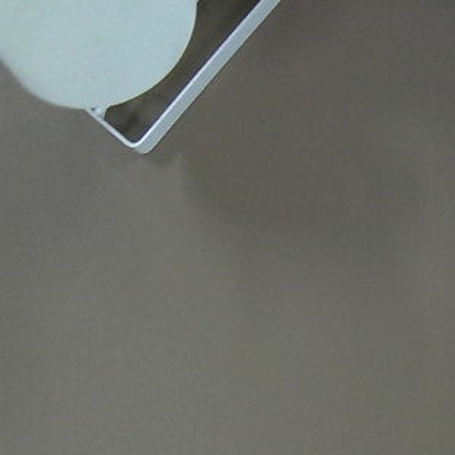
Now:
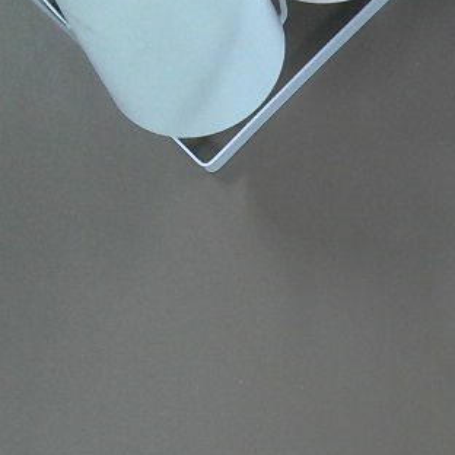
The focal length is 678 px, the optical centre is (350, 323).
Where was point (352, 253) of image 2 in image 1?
[301, 230]
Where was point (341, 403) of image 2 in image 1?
[302, 393]
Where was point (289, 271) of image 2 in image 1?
[235, 255]
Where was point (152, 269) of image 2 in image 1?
[86, 263]
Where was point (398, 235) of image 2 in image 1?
[350, 207]
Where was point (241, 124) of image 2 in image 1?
[171, 100]
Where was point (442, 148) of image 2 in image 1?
[389, 110]
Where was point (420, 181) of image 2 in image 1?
[369, 148]
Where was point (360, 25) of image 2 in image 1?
out of view
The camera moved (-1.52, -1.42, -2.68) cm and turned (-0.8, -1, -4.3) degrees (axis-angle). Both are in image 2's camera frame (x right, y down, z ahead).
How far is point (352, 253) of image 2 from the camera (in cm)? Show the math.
In image 1: (301, 230)
Lens distortion: small
Corrected for the turn = (301, 230) rotated by (0.8, 1, 4.3) degrees = (320, 217)
Shift in y = 217 - 253 = -36 px
Pixels from centre = 217 - 323 = -106 px
Depth = (focal length · move down - pixels from centre · move ahead) / shift = (678 · (-1.42) - (-106) · (-2.68)) / (-36) = (-962.76 - 284.08) / (-36) = -1246.84 / (-36) = 34.6 cm
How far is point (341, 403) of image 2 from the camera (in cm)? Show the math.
In image 1: (302, 393)
Lens distortion: small
Corrected for the turn = (302, 393) rotated by (0.8, 1, 4.3) degrees = (309, 380)
Shift in x = 309 - 341 = -32 px
Pixels from centre = 309 - 350 = -41 px
Depth = (focal length · move right - pixels from centre · move ahead) / shift = (678 · (-1.52) - (-41) · (-2.68)) / (-32) = (-1030.56 - 109.88) / (-32) = -1140.44 / (-32) = 35.6 cm
